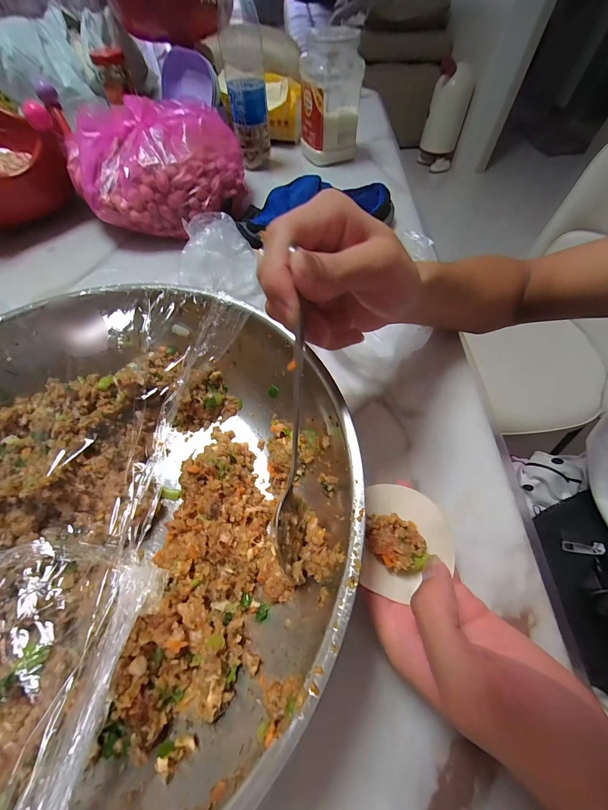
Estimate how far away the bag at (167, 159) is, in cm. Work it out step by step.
Endpoints: (67, 168), (244, 168)
Actual size ≈ 25.5 cm
Size in the image = 244 - 67 = 177 px
Focal length ≈ 300 px
Distance = focal length · actual size / size in the image = 300 · 25.5 / 177 = 43.2 cm
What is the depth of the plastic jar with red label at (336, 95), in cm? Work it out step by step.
Endpoints: (330, 25), (330, 165)
Actual size ≈ 24.2 cm
Size in the image = 165 - 25 = 140 px
Distance = focal length · actual size / size in the image = 300 · 24.2 / 140 = 51.9 cm
